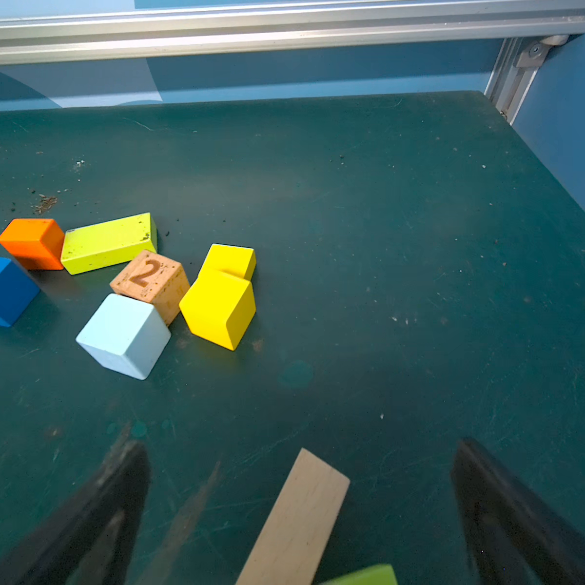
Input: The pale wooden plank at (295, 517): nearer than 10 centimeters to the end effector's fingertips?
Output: Yes.
